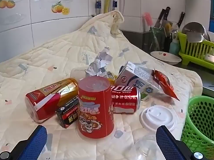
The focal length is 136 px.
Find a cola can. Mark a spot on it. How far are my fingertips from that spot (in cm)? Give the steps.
Where the fingertips would meet: pixel (101, 123), depth ≈ 13.1 cm
Cola can: pixel (126, 100), depth ≈ 29.7 cm
Forward = object depth - fingertip depth = 29.7 - 13.1 = 16.6 cm
Right of the fingertips ≈ 5.5 cm
Down from the fingertips ≈ -0.9 cm
Distance = √(forward² + right² + down²) = √(16.6² + 5.5² + (-0.9)²) = 17.5 cm
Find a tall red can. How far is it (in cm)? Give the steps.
Position in the image: (96, 107)
Edges: (79, 107), (112, 107)
Span in the image = 112 - 79 = 33 px
Physical span ≈ 5.9 cm
Distance from the camera = focal length × physical span / span in the image = 136 × 5.9 / 33 = 24.3 cm
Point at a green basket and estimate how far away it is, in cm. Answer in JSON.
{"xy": [212, 124], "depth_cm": 44.1}
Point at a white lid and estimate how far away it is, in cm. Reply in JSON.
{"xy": [157, 117], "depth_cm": 29.1}
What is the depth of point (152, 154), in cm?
22.8
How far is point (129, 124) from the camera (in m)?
0.30
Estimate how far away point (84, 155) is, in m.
0.23
